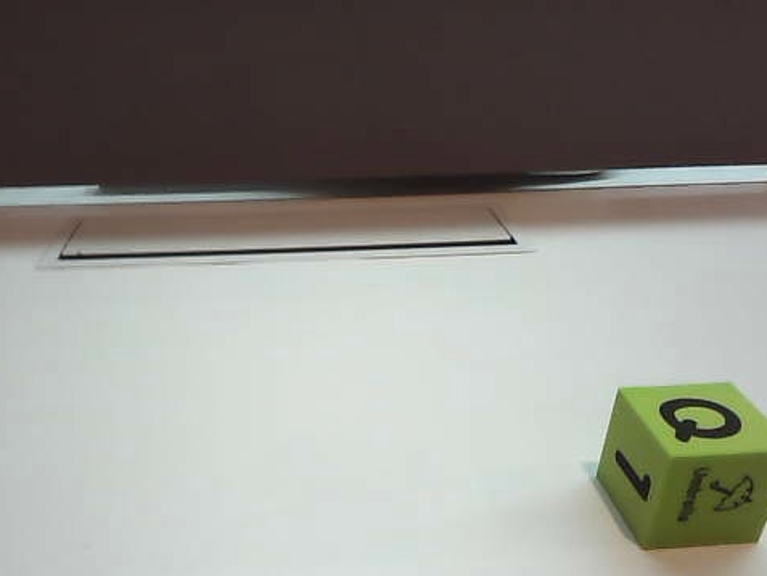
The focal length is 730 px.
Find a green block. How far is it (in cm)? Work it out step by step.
Pixel: (692, 470)
Endpoints: (692, 384), (701, 545)
Size in the image = sqrt((701 - 692)^2 + (545 - 384)^2) = 161 px
Real size: about 7.0 cm
Depth = focal length * real size / size in the image = 730 * 7.0 / 161 = 31.7 cm
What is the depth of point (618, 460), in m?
0.331
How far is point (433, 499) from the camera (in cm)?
34.2
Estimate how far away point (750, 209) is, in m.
0.684
